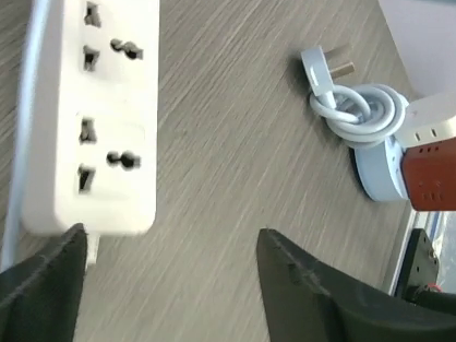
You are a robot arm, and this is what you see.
If the arm must approach the orange adapter from the side without crossing over the strip in the image, should it come from the right or left?

right

Rebuilding this photo as paper cutout layers, should the orange adapter be placed in front of the strip?

no

Sliding the orange adapter toward the strip? Push it left or right, as the camera sees it?

left

Turn the image upside down: which of the strip or the orange adapter would now appear higher?

the orange adapter

Does the orange adapter fail to be farther from the camera than the strip?

no

